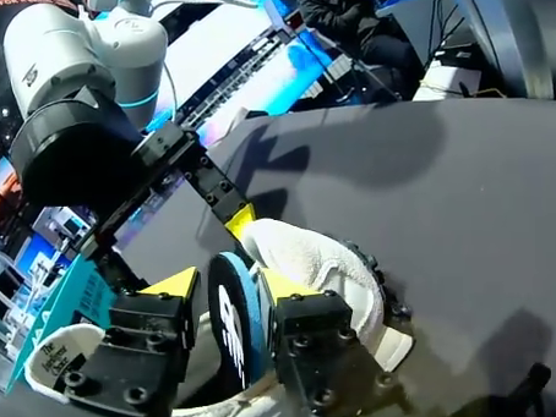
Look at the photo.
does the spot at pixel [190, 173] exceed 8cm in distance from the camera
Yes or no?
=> Yes
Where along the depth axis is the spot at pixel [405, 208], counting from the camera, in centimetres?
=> About 21cm
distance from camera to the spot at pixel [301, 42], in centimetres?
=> About 223cm
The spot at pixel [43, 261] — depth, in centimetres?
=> About 381cm
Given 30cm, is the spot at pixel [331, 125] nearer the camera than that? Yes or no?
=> No
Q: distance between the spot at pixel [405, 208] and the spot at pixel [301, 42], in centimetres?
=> About 262cm
